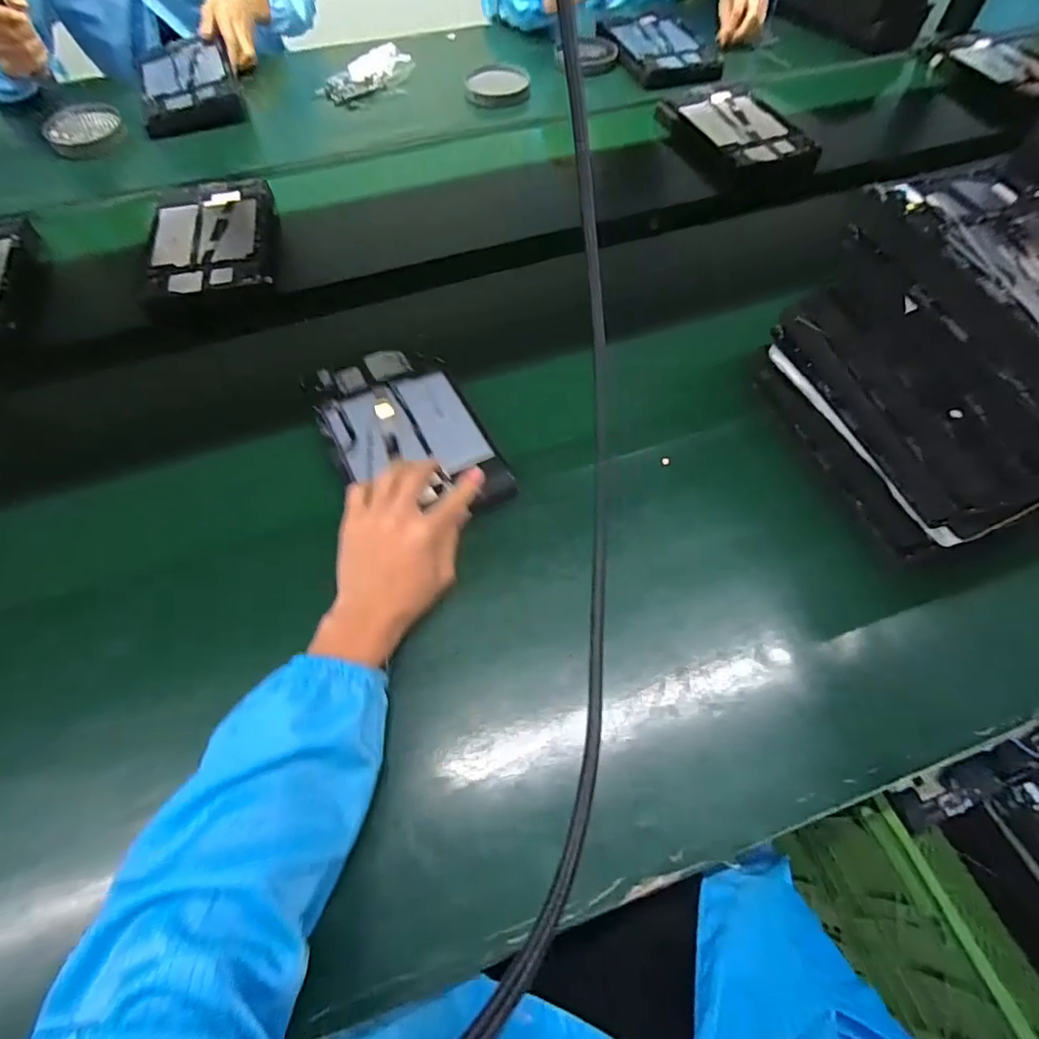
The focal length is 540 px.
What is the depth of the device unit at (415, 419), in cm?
55.3
